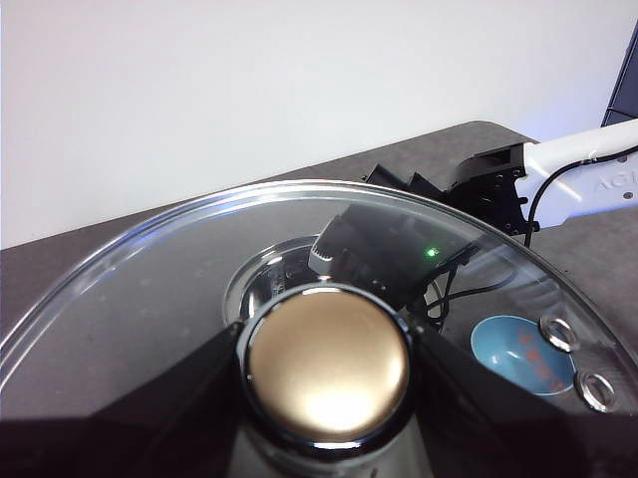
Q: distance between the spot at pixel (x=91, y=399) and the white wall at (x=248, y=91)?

Around 78.7 centimetres.

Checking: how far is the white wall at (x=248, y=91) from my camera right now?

Looks like 86.7 centimetres.

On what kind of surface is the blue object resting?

The blue object is resting on a dark grey surface.

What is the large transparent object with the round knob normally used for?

It is normally used to cover a pot or pan during cooking.

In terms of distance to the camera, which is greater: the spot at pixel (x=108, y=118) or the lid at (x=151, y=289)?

That would be the spot at pixel (x=108, y=118).

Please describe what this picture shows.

The picture shows a clear lid with a tan-topped knob close to the camera, with a black and white robot arm, a round silvery object and a blue object on a dark grey surface beyond it.

